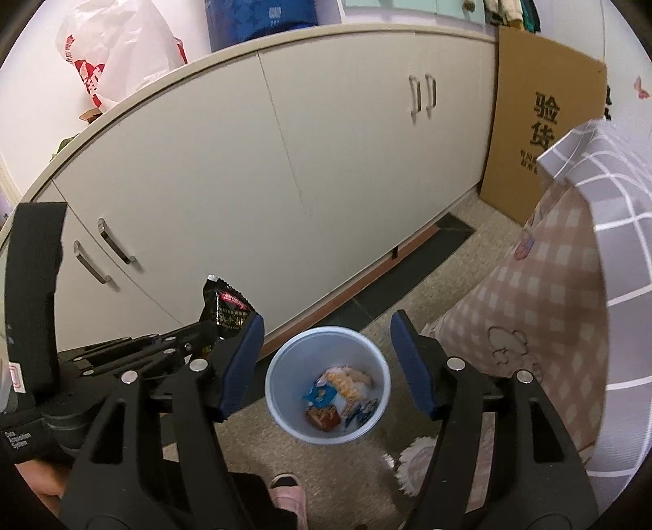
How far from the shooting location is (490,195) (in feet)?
3.28

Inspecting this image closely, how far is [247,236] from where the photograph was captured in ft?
1.61

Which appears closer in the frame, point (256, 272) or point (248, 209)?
point (248, 209)

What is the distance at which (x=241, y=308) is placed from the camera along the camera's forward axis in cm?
18.8

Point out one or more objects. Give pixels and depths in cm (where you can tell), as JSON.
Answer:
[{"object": "pink slipper", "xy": [287, 493]}, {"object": "bin", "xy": [285, 415], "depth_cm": 43.4}]

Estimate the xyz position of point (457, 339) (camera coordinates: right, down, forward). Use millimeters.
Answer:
(147, 100, 245)

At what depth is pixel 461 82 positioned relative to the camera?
1.866 ft

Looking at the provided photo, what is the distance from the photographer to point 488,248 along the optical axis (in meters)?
0.87

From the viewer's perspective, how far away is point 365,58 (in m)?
0.39

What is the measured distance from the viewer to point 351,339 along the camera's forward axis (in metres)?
0.51

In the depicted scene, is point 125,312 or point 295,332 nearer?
point 125,312

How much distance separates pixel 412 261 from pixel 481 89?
0.72 meters

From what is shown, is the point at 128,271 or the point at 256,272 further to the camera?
the point at 256,272

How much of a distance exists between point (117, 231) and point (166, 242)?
0.10 metres

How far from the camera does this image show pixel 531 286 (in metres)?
0.13

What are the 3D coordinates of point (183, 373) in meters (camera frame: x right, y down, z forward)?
(-0.048, 0.041, 0.067)

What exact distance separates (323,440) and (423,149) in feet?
2.48

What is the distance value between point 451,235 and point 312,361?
743mm
